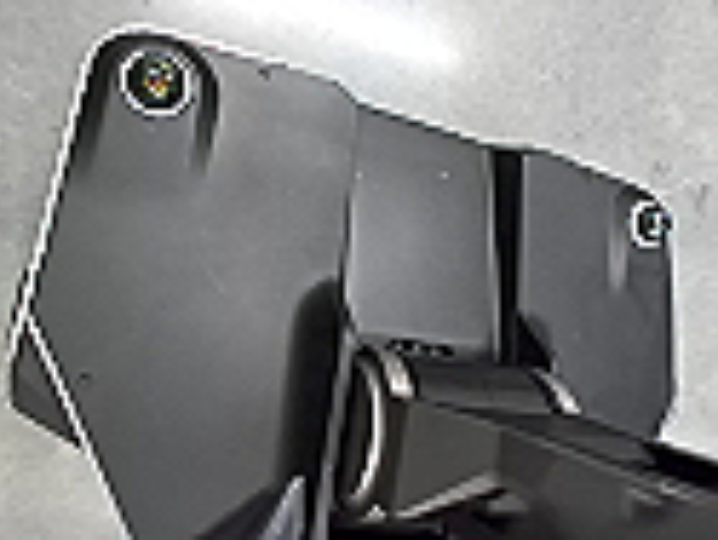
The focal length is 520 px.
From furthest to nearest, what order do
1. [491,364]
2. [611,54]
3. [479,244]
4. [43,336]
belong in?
[611,54], [479,244], [491,364], [43,336]

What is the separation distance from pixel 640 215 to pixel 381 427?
0.428m

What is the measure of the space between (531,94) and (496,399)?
70.7cm

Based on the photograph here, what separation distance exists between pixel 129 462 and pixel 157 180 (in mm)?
209

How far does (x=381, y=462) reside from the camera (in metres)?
0.359

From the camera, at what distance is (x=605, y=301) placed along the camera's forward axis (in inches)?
22.56

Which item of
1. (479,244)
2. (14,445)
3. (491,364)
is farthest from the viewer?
(14,445)

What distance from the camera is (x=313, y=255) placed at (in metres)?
0.444

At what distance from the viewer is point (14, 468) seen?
0.640 m

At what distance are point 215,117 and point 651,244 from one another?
0.502m

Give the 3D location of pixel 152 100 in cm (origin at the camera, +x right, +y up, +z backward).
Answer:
(-15.9, 13.1, -40.6)

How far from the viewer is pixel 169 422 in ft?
1.260

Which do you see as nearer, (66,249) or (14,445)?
(66,249)

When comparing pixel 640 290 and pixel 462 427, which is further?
pixel 640 290

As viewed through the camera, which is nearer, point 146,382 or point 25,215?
point 146,382

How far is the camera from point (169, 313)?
39.9cm

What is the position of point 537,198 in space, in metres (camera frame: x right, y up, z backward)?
(0.193, 0.078, -0.559)

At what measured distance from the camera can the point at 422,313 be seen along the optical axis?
1.681ft

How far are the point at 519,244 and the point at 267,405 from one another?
0.307m

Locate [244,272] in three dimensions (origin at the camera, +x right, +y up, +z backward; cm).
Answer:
(-9.2, -0.2, -42.2)

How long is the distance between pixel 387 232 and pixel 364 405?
0.650ft

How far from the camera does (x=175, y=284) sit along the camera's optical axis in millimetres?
404

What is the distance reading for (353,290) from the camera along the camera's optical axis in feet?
1.593
